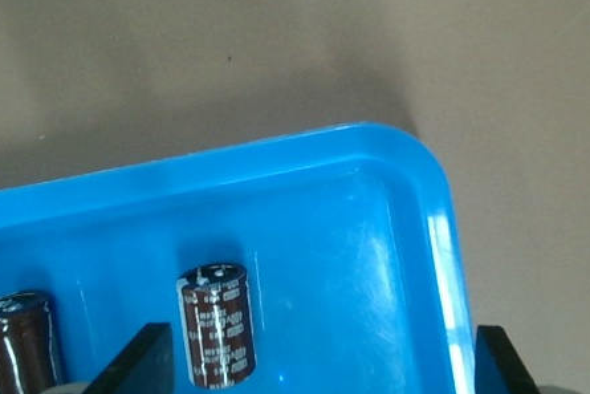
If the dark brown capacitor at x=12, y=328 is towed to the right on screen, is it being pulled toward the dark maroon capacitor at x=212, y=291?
yes
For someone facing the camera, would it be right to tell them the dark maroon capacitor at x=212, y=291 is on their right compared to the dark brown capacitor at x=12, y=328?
no
